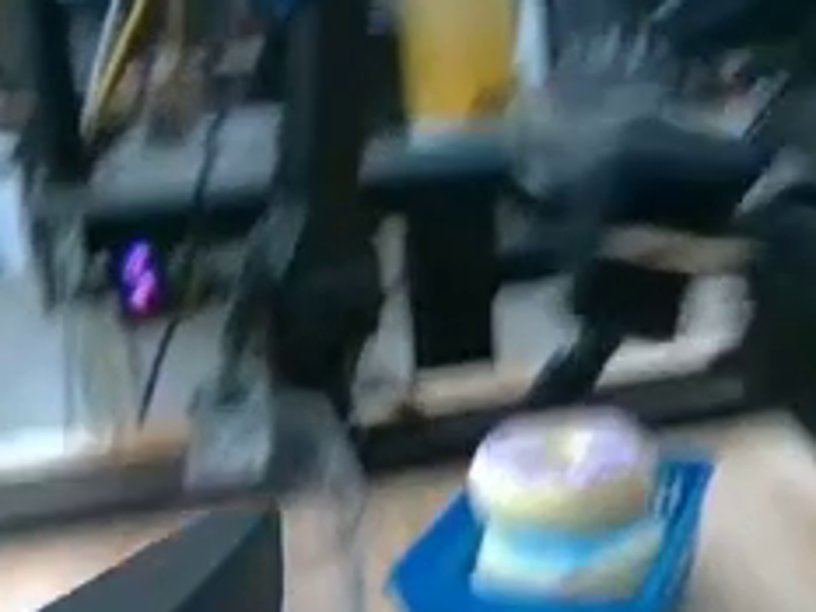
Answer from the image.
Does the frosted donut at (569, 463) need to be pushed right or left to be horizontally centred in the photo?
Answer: Left
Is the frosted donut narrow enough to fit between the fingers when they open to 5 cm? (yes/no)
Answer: No
